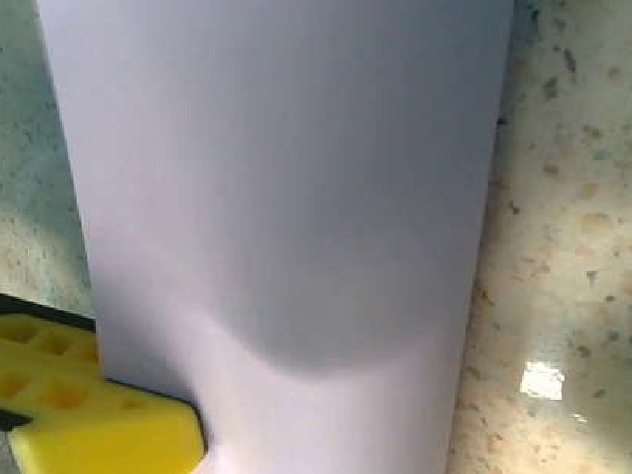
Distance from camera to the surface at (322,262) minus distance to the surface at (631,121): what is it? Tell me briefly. It's 2.2 centimeters farther away.
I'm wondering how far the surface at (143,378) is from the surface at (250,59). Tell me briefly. Just about 7.3 centimeters.
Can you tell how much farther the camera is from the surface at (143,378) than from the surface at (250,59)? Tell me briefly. About 3.2 centimeters.
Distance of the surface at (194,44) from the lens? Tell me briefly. About 10.0 centimeters from the camera.
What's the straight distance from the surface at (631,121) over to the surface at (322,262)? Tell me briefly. About 4.9 centimeters.
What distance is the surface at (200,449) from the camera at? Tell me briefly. It's roughly 12.9 centimeters from the lens.
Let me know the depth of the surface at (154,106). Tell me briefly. Looks like 10.6 centimeters.
